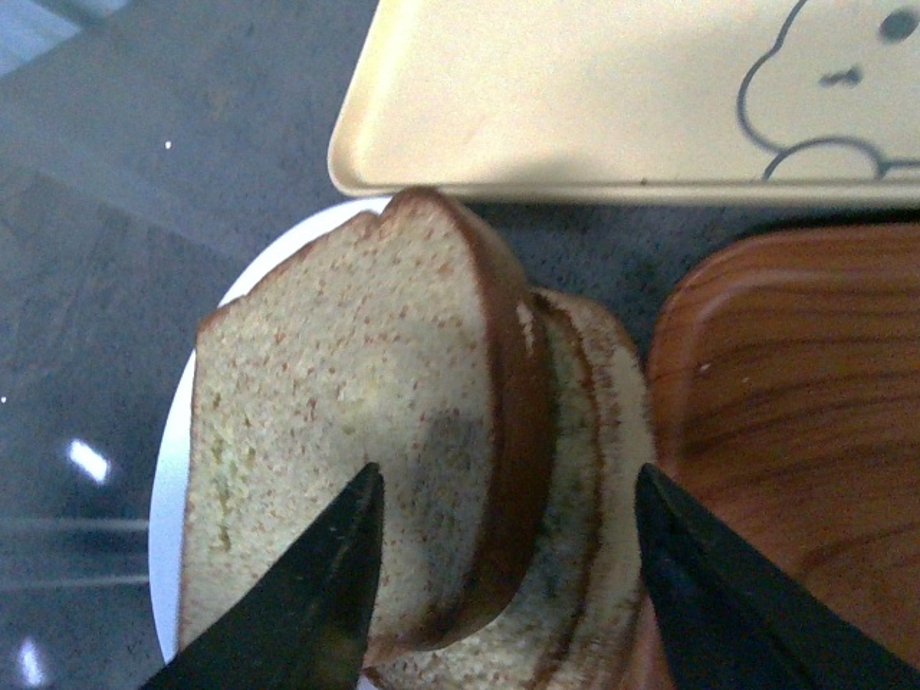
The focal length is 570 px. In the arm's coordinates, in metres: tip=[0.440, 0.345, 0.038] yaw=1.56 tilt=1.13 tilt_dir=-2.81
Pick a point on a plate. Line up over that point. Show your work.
Plate: pixel (170, 482)
Going straight down, the gripper lands at: (568, 508)
Offset right in the picture ≈ -0.205 m
Offset up in the picture ≈ 0.041 m
Picture right, in the arm's axes = (cos(yaw), sin(yaw)) = (cos(1.56), sin(1.56)) = (0.011, 1.000)
Picture up, in the arm's axes = (-sin(yaw), cos(yaw)) = (-1.000, 0.011)
Move = offset right × picture right + offset up × picture up = -0.205 × (0.011, 1.000) + 0.041 × (-1.000, 0.011) = (-0.043, -0.205) m
New position = tip + move = (0.440, 0.345) + (-0.043, -0.205) = (0.397, 0.140) m
Distance to move = √((-0.043)² + (-0.205)²) = 0.209 m
Lined up to begin with (within 0.02 m)? 0.209 ≥ 0.02, so no
